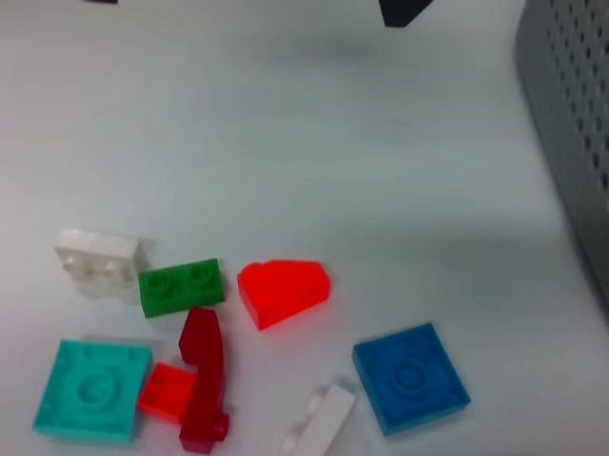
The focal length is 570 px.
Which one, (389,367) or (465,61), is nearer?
(389,367)

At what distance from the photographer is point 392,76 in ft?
1.019

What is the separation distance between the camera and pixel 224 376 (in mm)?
205

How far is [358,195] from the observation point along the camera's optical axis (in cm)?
26.1

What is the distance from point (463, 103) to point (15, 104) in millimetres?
225

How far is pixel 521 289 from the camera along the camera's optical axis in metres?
0.236

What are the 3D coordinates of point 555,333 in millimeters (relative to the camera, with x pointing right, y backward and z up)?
(95, -225, -40)

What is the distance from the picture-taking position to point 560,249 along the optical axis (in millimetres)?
248

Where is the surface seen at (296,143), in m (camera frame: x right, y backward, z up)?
(-0.007, -0.279, 0.043)

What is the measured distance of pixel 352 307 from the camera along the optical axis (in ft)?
0.747

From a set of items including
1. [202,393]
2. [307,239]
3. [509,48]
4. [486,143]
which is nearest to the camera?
[202,393]

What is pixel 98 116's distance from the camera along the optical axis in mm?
284

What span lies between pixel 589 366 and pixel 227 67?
0.729 ft

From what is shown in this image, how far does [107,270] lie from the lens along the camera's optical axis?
0.730 ft

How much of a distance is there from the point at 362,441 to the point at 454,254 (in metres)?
0.089

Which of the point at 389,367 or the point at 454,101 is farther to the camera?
the point at 454,101

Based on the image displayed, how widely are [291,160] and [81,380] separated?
0.132 m

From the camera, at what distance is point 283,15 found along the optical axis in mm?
338

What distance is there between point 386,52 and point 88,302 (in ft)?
0.673

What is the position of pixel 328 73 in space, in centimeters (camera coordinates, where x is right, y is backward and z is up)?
(1.0, -31.0, 8.5)

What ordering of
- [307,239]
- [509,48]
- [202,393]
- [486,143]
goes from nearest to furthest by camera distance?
[202,393]
[307,239]
[486,143]
[509,48]

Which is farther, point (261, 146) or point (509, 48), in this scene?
point (509, 48)
